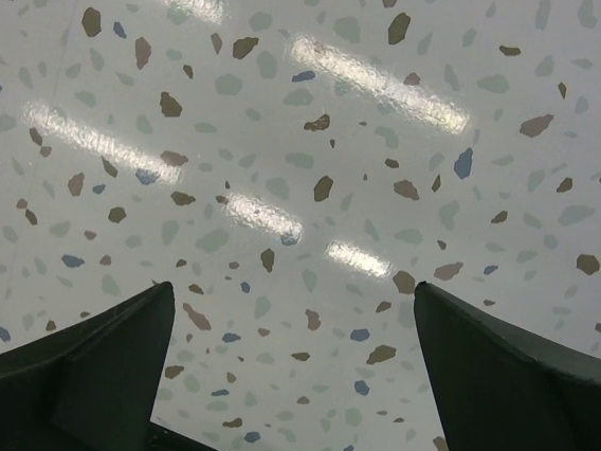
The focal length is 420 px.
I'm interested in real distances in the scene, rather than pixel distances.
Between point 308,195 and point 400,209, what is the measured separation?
0.228 ft

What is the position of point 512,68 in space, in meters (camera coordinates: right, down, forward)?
(0.142, -0.105, 0.283)

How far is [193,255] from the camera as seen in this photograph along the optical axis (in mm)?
335

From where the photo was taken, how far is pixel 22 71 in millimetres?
310

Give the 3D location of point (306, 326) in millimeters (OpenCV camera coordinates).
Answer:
(5, 84, 342)

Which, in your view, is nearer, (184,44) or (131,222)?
(184,44)

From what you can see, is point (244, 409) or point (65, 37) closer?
point (65, 37)

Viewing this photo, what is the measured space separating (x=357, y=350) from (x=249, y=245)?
126mm

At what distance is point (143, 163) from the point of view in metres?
0.320

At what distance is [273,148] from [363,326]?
15.9cm

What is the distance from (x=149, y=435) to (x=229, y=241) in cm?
21.2

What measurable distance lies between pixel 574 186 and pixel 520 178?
3.9cm

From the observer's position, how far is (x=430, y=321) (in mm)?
134

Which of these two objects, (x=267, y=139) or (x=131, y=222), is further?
(x=131, y=222)

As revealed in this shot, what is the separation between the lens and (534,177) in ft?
0.979

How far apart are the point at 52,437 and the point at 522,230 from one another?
0.317m

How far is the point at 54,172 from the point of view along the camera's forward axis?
1.073 ft

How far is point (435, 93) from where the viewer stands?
29.0cm

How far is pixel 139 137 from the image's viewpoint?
315mm

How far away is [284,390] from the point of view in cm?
35.9

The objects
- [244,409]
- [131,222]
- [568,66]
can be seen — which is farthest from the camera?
[244,409]

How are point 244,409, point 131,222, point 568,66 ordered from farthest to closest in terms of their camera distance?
point 244,409, point 131,222, point 568,66

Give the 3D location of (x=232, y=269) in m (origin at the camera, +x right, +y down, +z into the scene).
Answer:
(-0.055, 0.036, 0.335)
